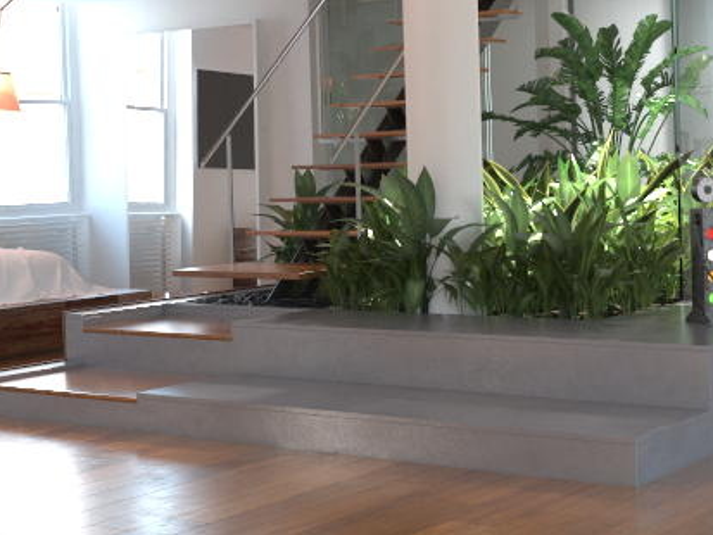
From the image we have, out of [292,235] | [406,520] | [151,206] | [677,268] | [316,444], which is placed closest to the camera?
[406,520]

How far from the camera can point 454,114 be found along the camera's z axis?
6559mm

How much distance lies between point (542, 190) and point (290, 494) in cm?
300

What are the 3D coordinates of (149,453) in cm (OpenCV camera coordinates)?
(-75, 67, 555)

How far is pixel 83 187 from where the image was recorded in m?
12.3

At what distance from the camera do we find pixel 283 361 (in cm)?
631

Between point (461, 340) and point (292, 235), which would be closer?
point (461, 340)

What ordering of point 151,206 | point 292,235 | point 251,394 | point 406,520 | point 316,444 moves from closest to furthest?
point 406,520, point 316,444, point 251,394, point 292,235, point 151,206

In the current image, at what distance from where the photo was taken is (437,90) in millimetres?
6552

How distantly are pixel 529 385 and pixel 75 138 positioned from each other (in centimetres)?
729

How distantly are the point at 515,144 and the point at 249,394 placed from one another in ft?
16.8

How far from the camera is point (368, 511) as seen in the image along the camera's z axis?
14.9ft

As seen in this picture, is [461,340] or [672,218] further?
[672,218]

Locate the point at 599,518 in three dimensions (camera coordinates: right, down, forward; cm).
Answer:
(69, 71, 441)

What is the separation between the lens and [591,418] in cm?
517

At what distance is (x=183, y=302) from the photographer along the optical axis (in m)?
7.54

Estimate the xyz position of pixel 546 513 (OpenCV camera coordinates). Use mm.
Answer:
(544, 707, 4490)

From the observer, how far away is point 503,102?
10.4 meters

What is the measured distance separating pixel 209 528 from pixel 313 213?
398 cm

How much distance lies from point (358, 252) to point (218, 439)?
1.28 m

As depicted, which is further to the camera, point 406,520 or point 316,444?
point 316,444

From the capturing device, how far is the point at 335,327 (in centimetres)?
616

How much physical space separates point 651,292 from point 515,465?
185 centimetres
